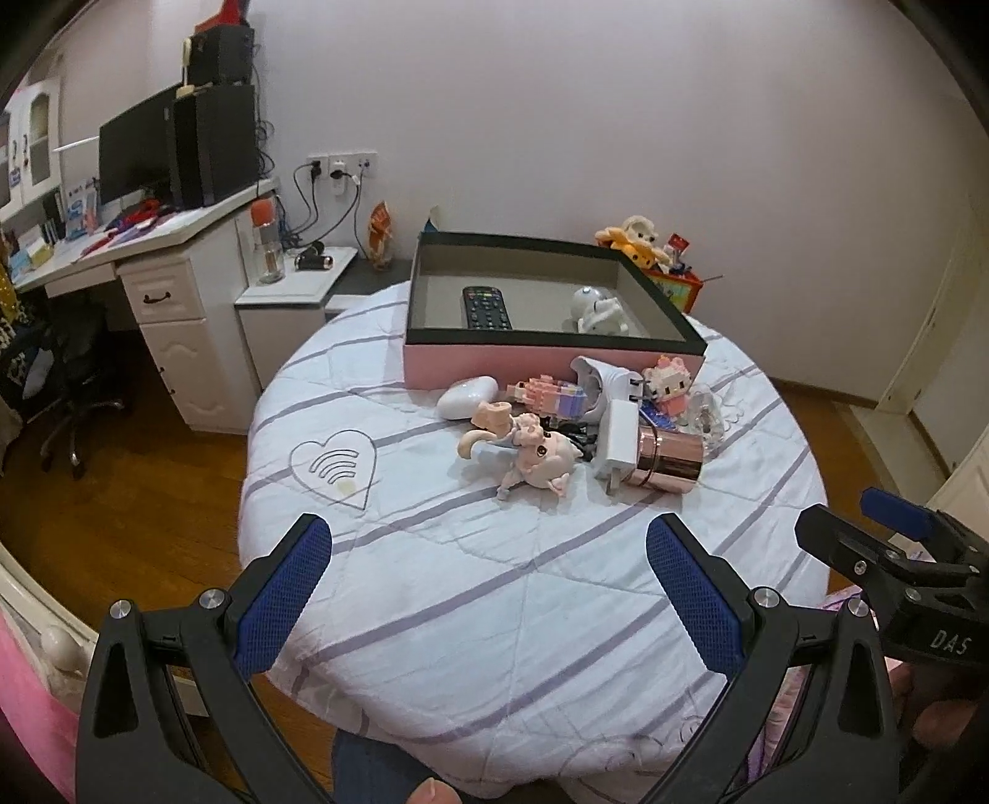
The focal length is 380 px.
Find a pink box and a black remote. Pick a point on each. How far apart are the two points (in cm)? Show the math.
Pink box: pixel (537, 277), depth ≈ 49.1 cm
Black remote: pixel (486, 311), depth ≈ 38.4 cm
Offset in the image plane ≈ 10.2 cm
Depth offset = 49.1 - 38.4 = 10.7 cm
Total distance = sqrt(offset in the image plane^2 + depth offset^2) = sqrt(10.2^2 + 10.7^2) = 14.8 cm
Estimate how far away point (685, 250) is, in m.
1.21
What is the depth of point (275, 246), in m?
0.95
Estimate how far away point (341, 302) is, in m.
1.00
